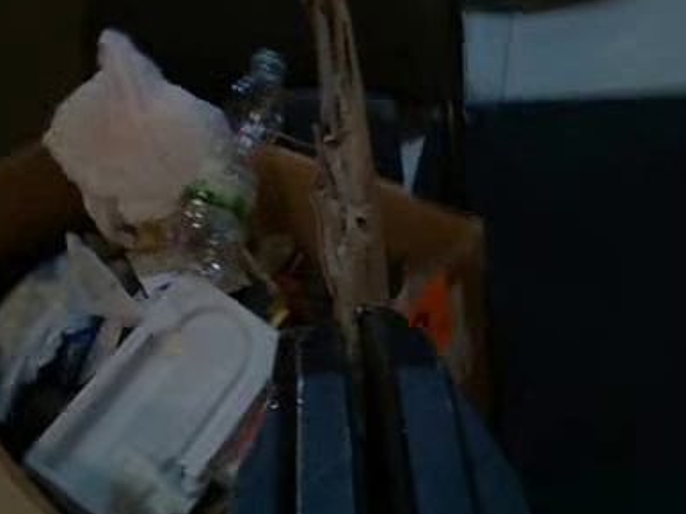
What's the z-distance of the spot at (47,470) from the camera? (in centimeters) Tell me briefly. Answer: Estimated at 41.9 cm.
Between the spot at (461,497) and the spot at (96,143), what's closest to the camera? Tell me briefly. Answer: That's the spot at (461,497).
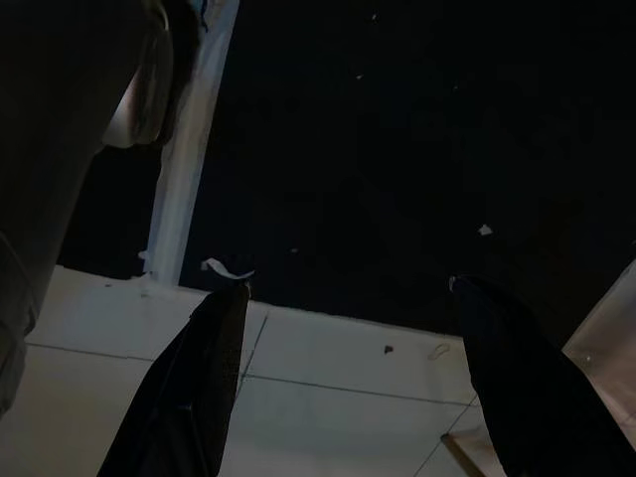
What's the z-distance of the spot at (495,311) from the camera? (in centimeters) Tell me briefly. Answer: Estimated at 8.8 cm.
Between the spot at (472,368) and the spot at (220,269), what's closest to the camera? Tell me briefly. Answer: That's the spot at (472,368).
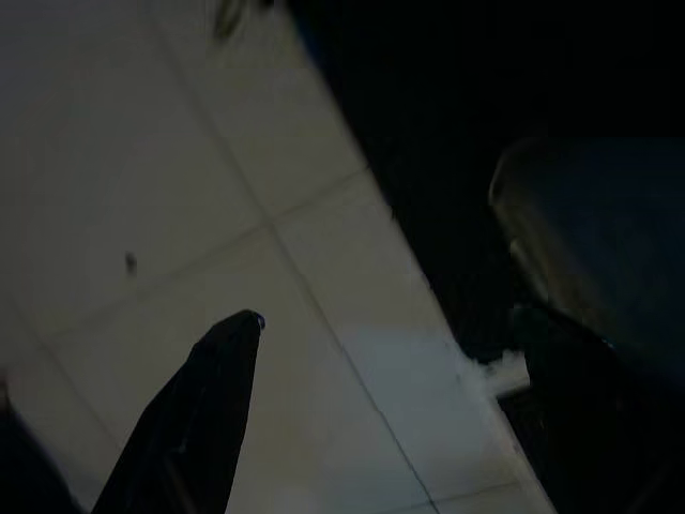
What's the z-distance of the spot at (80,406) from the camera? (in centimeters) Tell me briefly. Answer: Estimated at 89.3 cm.
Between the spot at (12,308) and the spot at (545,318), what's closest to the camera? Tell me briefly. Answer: That's the spot at (545,318).
